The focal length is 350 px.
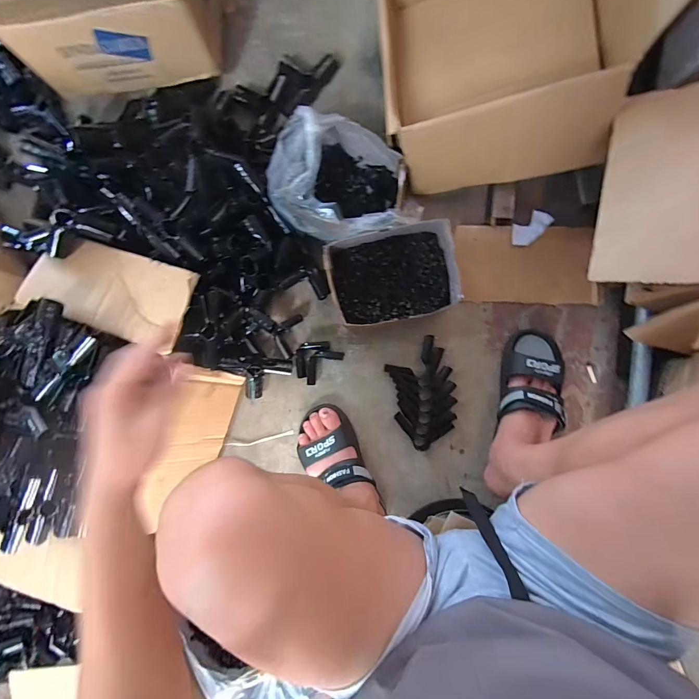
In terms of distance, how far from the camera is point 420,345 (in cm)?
66.8

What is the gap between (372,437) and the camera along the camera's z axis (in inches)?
26.56

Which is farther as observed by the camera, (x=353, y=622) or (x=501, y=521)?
(x=501, y=521)

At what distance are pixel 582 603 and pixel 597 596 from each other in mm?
17

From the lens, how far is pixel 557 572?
0.374 m

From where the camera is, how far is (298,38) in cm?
70.1

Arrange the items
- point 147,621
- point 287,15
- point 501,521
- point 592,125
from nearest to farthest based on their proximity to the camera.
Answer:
point 147,621 → point 501,521 → point 592,125 → point 287,15

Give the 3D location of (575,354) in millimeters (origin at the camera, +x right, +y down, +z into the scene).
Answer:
(424, 10, 659)

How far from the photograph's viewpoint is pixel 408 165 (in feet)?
1.994

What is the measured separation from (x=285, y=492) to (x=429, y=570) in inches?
9.10

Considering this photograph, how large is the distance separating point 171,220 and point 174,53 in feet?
0.924

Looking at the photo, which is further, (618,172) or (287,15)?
(287,15)

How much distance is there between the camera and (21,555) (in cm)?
67.2

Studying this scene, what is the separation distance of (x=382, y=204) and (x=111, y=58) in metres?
0.519

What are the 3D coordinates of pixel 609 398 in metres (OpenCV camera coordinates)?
(0.497, 0.094, 0.668)

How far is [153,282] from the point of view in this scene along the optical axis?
575 millimetres

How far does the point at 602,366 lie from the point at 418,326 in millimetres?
357

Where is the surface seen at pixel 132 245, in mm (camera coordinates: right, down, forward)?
(-373, -179, 615)

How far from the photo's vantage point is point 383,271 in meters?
0.630

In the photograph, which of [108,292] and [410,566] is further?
[108,292]

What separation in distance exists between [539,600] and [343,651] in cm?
22.2

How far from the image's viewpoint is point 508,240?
2.173 ft

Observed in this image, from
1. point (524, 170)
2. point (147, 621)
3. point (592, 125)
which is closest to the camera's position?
point (147, 621)
